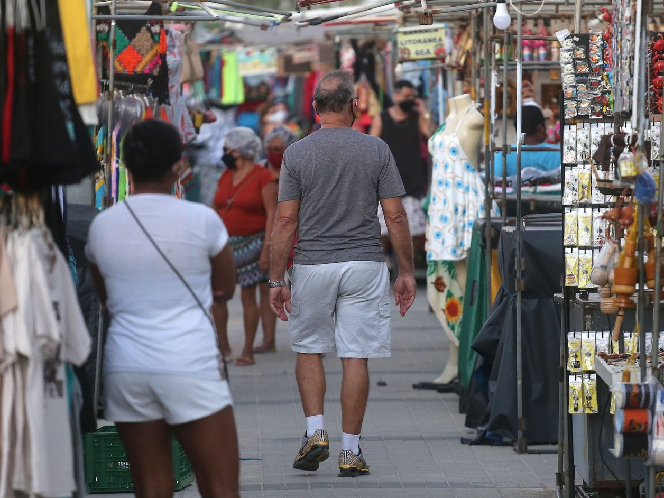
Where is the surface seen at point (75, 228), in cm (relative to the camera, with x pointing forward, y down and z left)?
(1159, -10, 122)

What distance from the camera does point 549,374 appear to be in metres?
13.9

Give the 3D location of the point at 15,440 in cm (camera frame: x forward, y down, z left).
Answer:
(688, 54, 89)

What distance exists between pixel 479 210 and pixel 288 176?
4.20 m

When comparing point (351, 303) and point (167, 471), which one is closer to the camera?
point (167, 471)

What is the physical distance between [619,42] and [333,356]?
12.5m

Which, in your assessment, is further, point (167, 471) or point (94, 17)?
point (94, 17)

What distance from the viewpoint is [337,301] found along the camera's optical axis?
12672mm

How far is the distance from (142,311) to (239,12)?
758 centimetres

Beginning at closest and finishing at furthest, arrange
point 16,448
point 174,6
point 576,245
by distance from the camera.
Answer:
1. point 16,448
2. point 576,245
3. point 174,6

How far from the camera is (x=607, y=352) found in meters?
10.8

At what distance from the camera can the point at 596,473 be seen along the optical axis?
11.0 m

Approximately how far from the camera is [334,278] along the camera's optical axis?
12477 millimetres

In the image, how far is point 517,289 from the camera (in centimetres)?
1359

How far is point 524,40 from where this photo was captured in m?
18.3

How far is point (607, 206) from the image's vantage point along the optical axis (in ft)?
35.7

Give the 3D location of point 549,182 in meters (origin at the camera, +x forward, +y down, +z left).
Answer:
(16.52, -0.45, -1.47)

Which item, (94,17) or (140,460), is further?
(94,17)

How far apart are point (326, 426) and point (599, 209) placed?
4.94 meters

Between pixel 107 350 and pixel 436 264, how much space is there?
936 cm

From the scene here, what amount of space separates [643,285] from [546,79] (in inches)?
422

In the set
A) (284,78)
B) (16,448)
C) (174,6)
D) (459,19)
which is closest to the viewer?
(16,448)

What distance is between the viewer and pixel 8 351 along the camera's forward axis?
6.80 m
